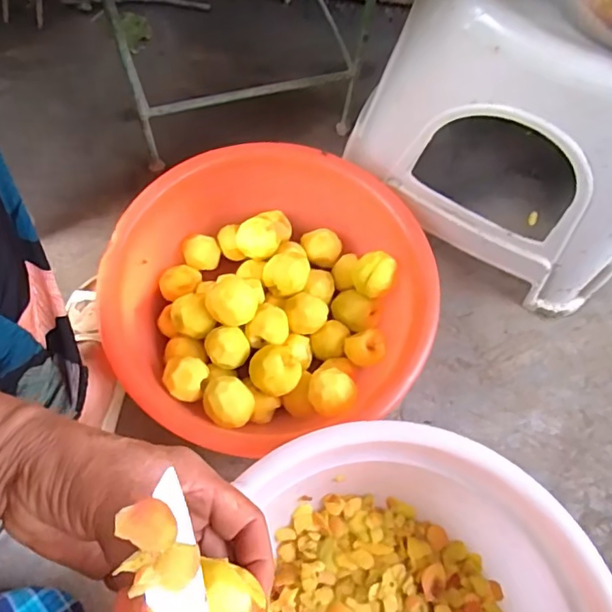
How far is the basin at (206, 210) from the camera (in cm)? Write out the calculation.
Opposite edges: (96, 300), (441, 300)
Physical size ≈ 40.6 cm
Size in pixels = 441 - 96 = 345 px
Focal length ≈ 530 px
Distance = focal length * physical size / size in pixels = 530 * 40.6 / 345 = 62.4 cm
